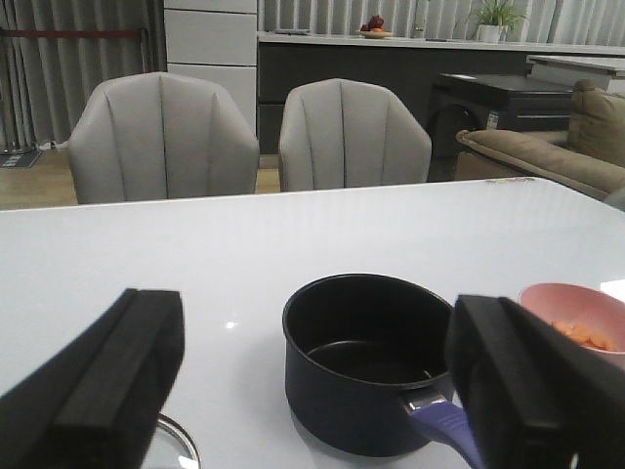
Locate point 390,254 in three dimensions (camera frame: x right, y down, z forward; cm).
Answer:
(12.2, 6.6, 75.7)

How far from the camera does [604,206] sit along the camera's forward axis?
39.81 inches

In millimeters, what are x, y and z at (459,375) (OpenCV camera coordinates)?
(29, 33, 96)

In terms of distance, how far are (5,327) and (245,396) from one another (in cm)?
29.6

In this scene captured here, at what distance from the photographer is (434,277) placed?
696 millimetres

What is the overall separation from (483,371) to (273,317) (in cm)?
51.1

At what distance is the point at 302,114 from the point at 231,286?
32.94 inches

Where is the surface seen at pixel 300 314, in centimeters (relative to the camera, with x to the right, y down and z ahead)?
(-1.3, 10.2, 48.2)

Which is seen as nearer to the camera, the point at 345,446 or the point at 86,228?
the point at 345,446

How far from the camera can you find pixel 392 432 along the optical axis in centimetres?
38.7

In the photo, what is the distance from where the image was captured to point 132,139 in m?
1.289

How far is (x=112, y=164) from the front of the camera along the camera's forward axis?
4.119 feet

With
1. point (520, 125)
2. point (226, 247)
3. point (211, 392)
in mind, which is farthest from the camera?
point (520, 125)

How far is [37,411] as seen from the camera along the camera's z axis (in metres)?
0.066

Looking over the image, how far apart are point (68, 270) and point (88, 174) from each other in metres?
0.605

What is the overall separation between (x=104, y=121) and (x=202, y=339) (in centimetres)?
89.4

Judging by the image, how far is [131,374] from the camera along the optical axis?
0.248 feet

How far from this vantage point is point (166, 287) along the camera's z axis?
63.2 centimetres

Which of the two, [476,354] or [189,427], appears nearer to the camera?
[476,354]

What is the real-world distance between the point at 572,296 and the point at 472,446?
1.134ft

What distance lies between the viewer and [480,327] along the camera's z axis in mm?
91

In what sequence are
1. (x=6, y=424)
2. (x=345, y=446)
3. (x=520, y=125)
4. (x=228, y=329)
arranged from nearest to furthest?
(x=6, y=424), (x=345, y=446), (x=228, y=329), (x=520, y=125)

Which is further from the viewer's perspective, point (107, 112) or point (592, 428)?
point (107, 112)
